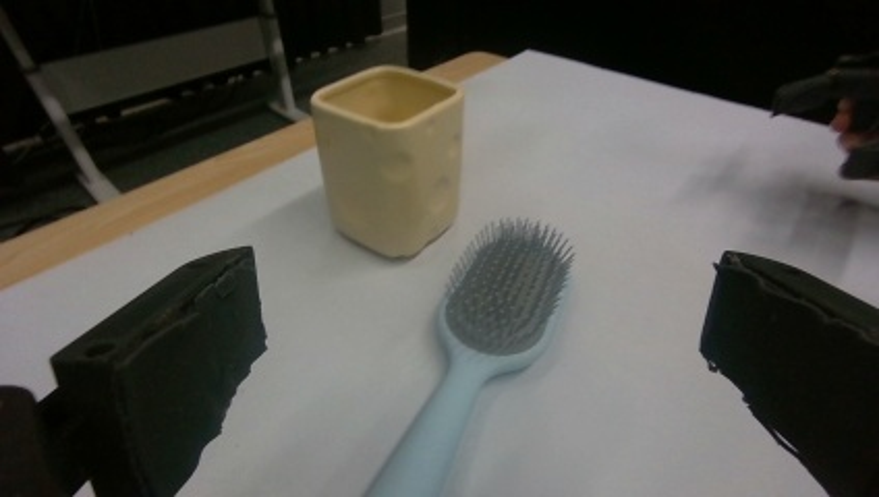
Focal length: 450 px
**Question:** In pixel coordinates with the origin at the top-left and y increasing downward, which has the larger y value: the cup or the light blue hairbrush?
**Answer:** the light blue hairbrush

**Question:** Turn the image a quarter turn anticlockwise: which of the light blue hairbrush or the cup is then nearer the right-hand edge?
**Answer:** the light blue hairbrush

